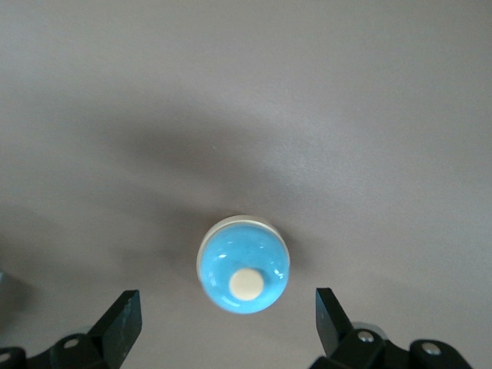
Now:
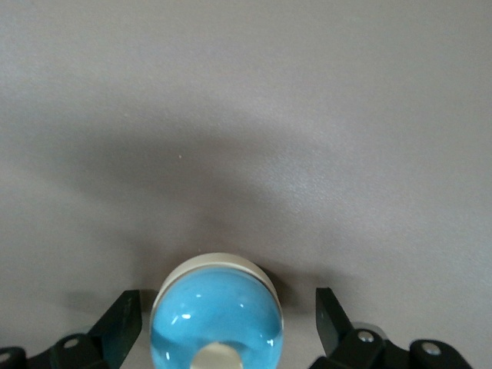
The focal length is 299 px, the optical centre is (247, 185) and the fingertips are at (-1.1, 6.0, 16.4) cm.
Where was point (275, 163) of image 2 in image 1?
[281, 150]
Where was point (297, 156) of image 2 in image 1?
[297, 145]
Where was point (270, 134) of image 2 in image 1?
[277, 129]
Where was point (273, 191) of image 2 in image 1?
[280, 170]
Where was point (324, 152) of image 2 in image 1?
[317, 141]
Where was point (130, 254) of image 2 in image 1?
[172, 214]
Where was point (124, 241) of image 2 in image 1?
[167, 205]
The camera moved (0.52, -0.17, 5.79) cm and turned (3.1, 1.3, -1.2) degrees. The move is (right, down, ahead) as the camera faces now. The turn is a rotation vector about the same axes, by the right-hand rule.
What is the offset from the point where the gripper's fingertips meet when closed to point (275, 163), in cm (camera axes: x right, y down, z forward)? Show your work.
Match in image 1: (281, 150)
Lens distortion: small
Corrected for the turn = (281, 150) rotated by (-3.1, -1.3, 1.2) degrees = (275, 167)
Parallax in y = 167 - 163 = 4 px, too small to triangulate
Depth ≈ 14.6 cm
Right of the camera = (x - centre x) · depth / focal length = (275 - 247) · 14.6 / 299 = 1.4 cm
Down from the camera = (y - centre y) · depth / focal length = (163 - 185) · 14.6 / 299 = -1.1 cm
Offset = (right, down, depth) - fingertips = (1.4, -1.1, 14.6) - (-1.1, 6.0, 16.4) = (2.5, -7.1, -1.8) cm
Would the fingertips close on that exact spot? no
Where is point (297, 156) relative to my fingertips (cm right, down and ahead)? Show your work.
Match in image 1: (297, 145)
Lens distortion: small
Corrected for the turn = (297, 145) rotated by (-3.1, -1.3, 1.2) degrees = (290, 162)
Parallax in x = 290 - 297 = -7 px, too small to triangulate
Depth ≈ 14.6 cm
Right of the camera = (x - centre x) · depth / focal length = (297 - 247) · 14.6 / 299 = 2.4 cm
Down from the camera = (y - centre y) · depth / focal length = (156 - 185) · 14.6 / 299 = -1.4 cm
Offset = (right, down, depth) - fingertips = (2.4, -1.4, 14.6) - (-1.1, 6.0, 16.4) = (3.5, -7.4, -1.8) cm
Would the fingertips close on that exact spot? no
